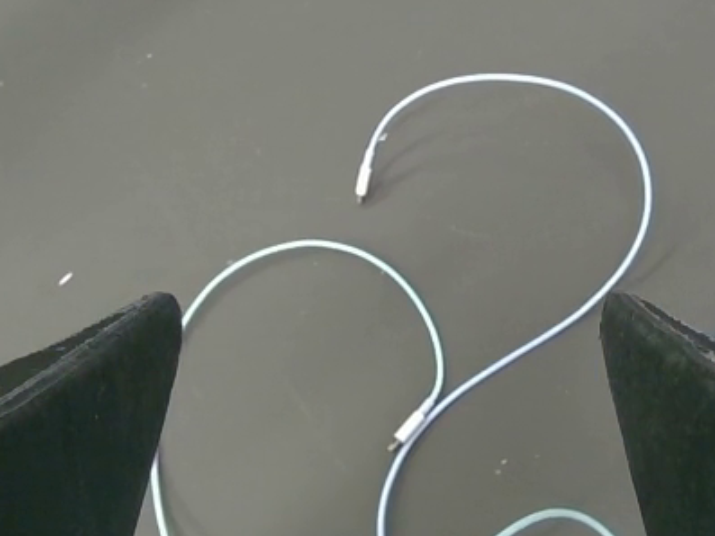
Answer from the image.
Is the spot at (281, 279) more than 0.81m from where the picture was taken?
Nope.
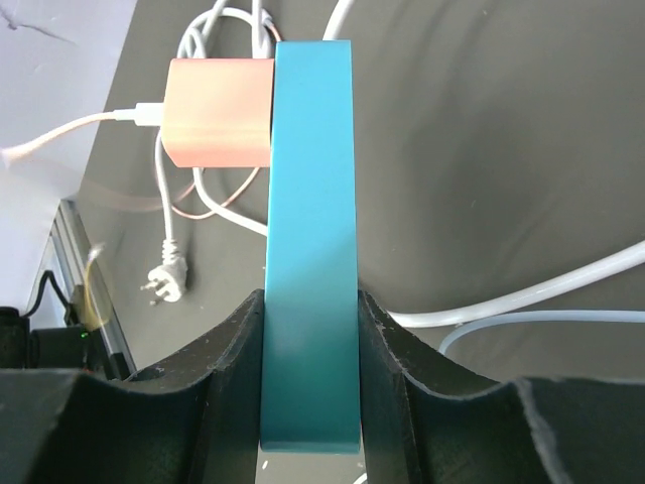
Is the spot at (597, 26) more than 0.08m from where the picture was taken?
Yep.
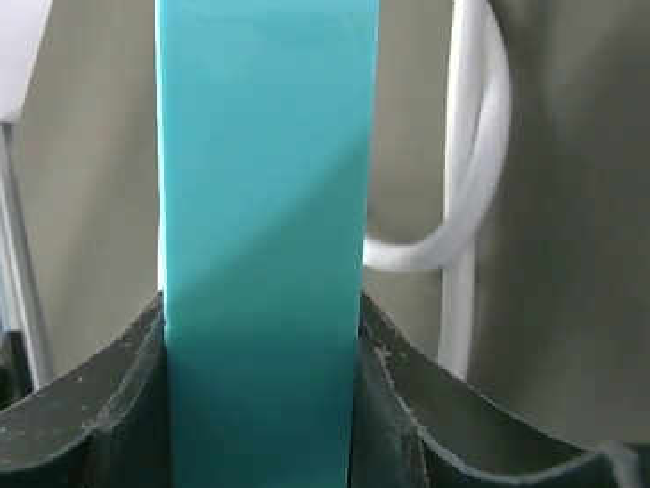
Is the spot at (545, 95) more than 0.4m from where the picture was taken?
Nope.
